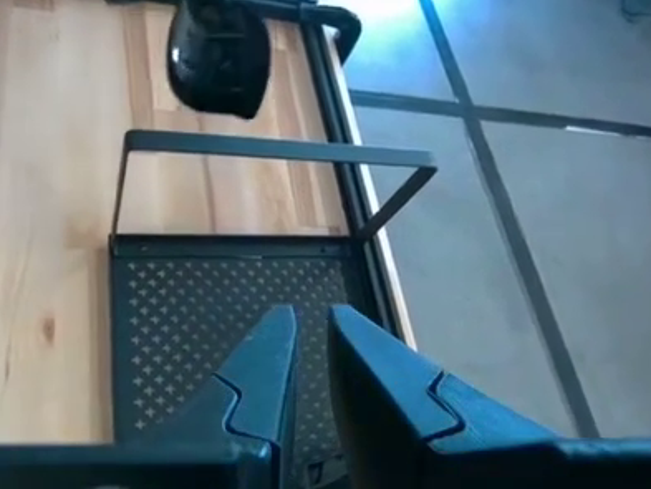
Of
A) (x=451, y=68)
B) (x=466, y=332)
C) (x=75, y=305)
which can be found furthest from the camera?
(x=451, y=68)

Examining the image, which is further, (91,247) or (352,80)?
(352,80)

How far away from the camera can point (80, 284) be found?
414 mm

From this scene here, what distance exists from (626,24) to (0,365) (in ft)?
11.213

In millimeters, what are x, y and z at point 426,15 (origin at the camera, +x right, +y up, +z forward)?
(420, 968, 2325)

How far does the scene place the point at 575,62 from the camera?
2608mm

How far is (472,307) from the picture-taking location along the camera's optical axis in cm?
167.7

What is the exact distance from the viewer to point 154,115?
513 millimetres

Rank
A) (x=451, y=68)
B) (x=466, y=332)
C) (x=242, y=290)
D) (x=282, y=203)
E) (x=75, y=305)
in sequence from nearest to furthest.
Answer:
(x=75, y=305) < (x=242, y=290) < (x=282, y=203) < (x=466, y=332) < (x=451, y=68)

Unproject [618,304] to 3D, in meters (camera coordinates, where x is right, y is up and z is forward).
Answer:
(1.000, -0.205, 1.951)

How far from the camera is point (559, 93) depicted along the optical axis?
7.990 ft

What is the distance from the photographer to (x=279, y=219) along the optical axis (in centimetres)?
51.8

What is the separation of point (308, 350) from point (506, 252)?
1.507 metres

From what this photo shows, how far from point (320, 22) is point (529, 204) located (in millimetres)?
1559

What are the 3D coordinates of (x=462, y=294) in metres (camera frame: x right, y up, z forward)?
(0.411, -0.151, 1.687)

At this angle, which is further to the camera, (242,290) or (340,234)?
(340,234)

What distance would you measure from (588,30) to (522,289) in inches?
67.12

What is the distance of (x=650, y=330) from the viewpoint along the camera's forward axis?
1.953 meters

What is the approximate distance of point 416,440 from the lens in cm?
6.3

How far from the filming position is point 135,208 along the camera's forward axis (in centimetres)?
46.3

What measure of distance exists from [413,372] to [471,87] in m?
2.292

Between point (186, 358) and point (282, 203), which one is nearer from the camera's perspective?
point (186, 358)

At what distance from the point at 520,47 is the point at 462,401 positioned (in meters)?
2.722
